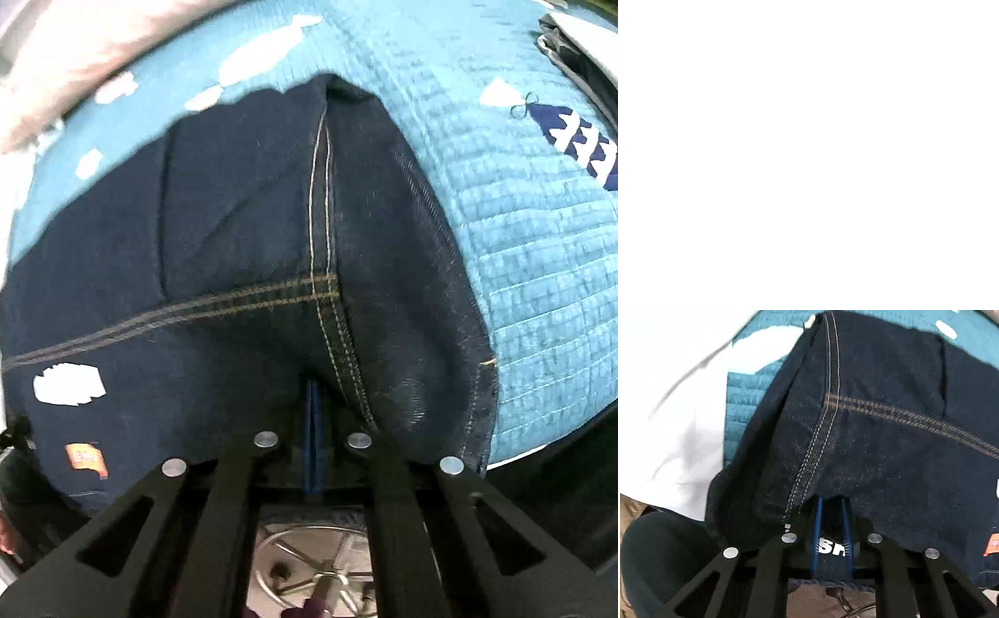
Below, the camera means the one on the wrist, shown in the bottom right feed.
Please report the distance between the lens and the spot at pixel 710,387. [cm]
14.3
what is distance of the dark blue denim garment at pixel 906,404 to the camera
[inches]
5.1
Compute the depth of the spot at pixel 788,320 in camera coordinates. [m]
0.168
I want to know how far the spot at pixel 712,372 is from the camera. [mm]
144
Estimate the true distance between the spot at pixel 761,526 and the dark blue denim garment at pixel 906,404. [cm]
14.5
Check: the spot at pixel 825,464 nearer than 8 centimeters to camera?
no
